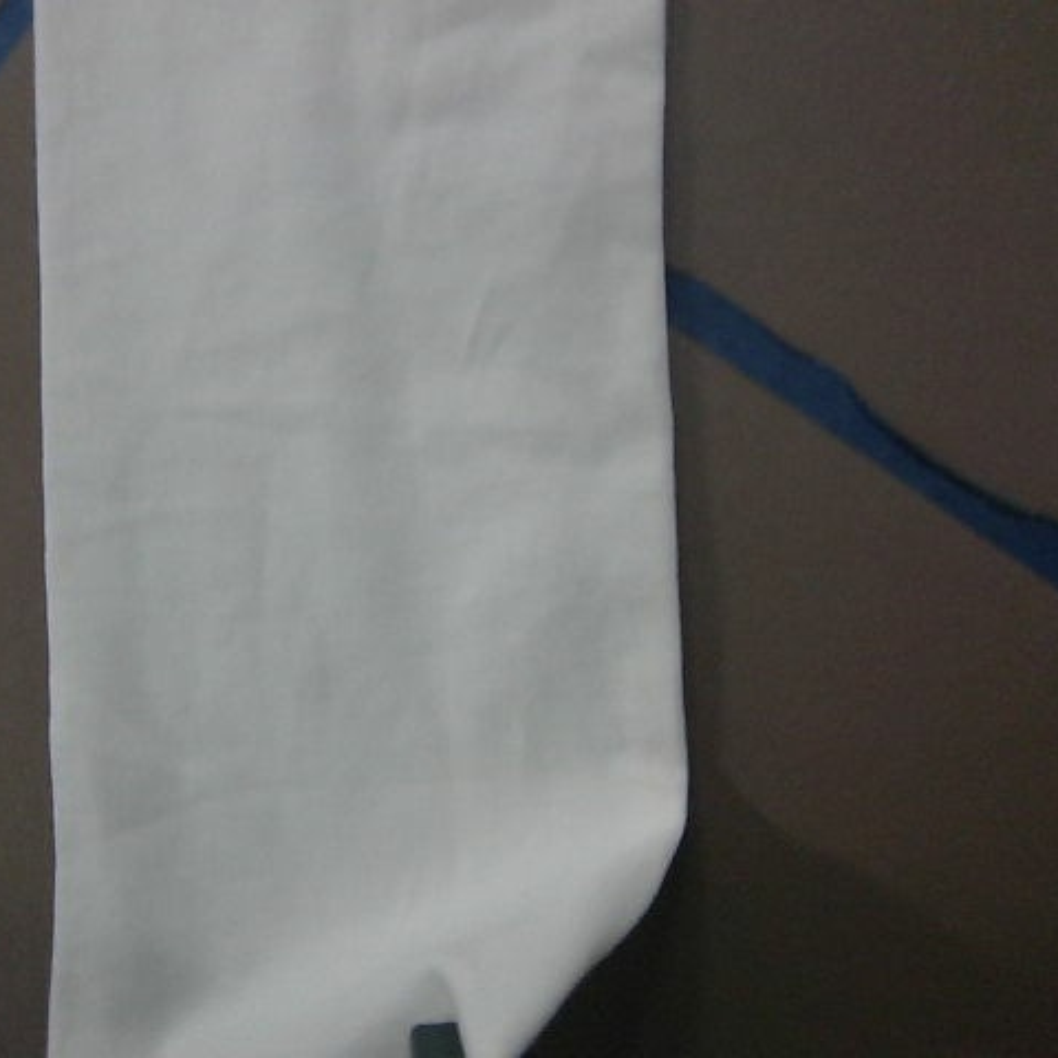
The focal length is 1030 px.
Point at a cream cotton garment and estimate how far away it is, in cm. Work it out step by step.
Location: (364, 662)
Opposite edges: (48, 532), (671, 522)
Span in the image = √((671 - 48)² + (532 - 522)²) = 623 px
Real span ≈ 12.5 cm
Depth = focal length · real span / span in the image = 1030 · 12.5 / 623 = 20.7 cm
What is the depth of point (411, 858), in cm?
18.7
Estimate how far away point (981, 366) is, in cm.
18.2
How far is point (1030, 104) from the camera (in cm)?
18.6
